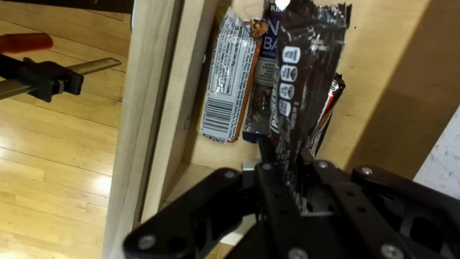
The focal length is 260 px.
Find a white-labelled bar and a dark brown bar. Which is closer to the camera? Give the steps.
White-labelled bar: pixel (228, 79), depth ≈ 23.4 cm
Dark brown bar: pixel (305, 79), depth ≈ 11.4 cm
Depths: 11.4 < 23.4
Answer: dark brown bar
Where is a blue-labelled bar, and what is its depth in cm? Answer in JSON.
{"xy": [264, 66], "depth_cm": 23.8}
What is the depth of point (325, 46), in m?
0.109
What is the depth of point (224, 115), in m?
0.248
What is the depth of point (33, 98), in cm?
102.8
